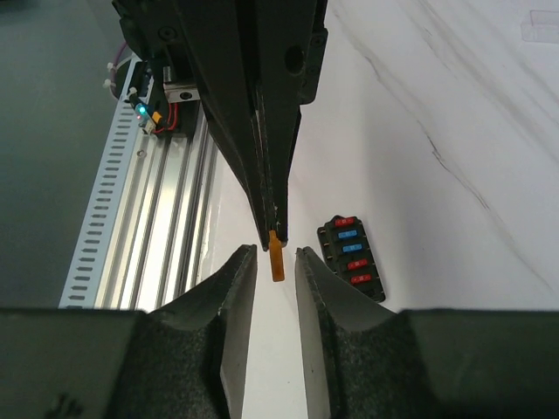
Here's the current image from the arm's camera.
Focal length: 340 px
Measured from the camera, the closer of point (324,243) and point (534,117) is point (324,243).
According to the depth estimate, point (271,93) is 128 mm from the camera.
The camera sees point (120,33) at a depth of 559 mm.
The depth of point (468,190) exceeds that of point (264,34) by 293 mm.
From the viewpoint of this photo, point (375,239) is 393 mm away.
